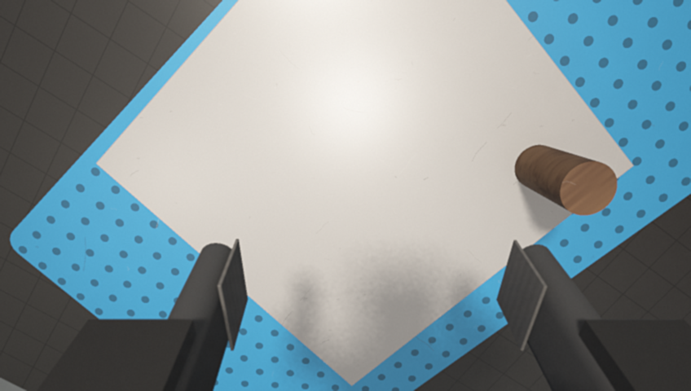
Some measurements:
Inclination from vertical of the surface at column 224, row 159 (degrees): 90°
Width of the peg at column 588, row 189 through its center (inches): 0.9 inches
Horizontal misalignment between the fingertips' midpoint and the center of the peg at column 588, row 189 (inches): 3.6 inches
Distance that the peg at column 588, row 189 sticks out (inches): 1.8 inches
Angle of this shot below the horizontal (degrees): 74°
